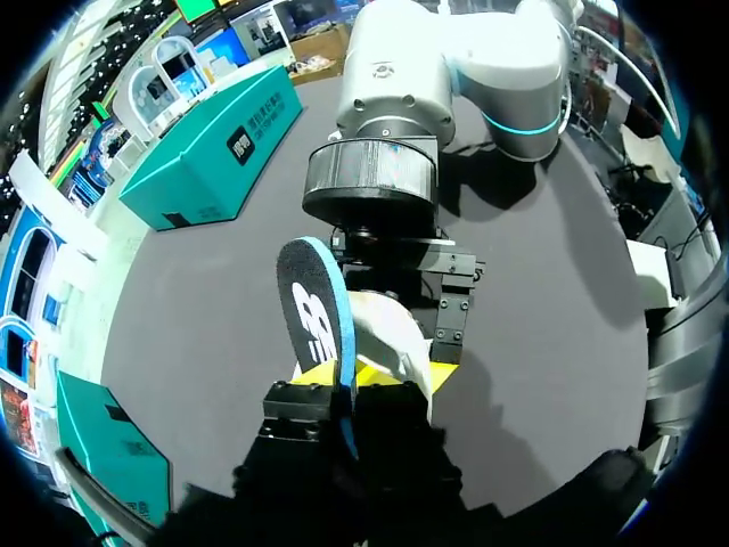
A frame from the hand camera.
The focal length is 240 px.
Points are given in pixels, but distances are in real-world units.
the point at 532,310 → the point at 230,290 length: 350 mm
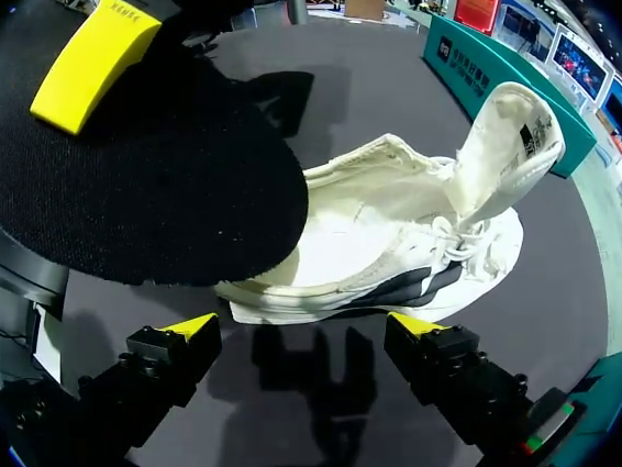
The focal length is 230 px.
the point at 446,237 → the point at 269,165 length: 91 mm
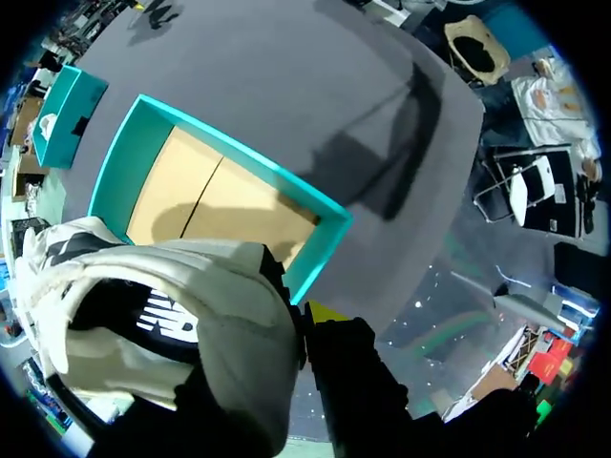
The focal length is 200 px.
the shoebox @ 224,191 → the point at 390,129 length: 357 mm
